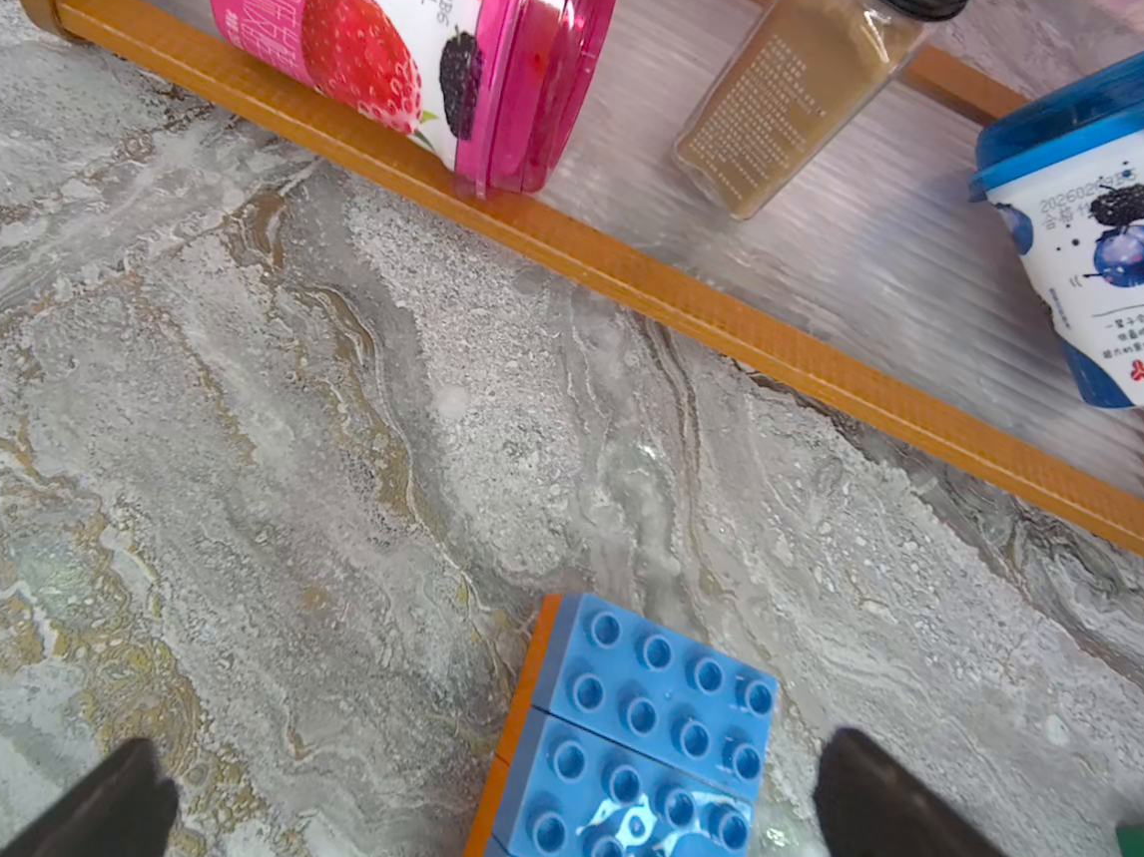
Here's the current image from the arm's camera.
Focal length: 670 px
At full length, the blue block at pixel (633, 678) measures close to 7 cm.
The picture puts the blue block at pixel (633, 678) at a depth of 19 cm.
